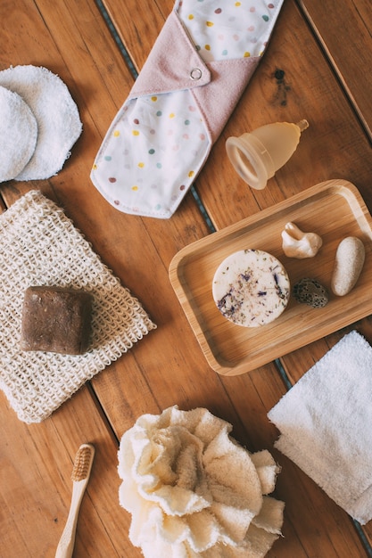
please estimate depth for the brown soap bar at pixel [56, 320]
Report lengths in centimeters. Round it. 59 centimeters from the camera.
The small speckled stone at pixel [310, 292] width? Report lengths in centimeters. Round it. Best guess: 2 centimeters.
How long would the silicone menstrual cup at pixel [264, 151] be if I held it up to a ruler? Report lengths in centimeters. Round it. Approximately 6 centimeters.
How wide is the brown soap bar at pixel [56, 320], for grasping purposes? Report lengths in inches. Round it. 2 inches wide.
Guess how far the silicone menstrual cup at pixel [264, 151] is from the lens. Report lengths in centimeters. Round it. It's about 56 centimeters away.
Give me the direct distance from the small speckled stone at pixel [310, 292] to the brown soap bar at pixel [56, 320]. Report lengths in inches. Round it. Looks like 8 inches.
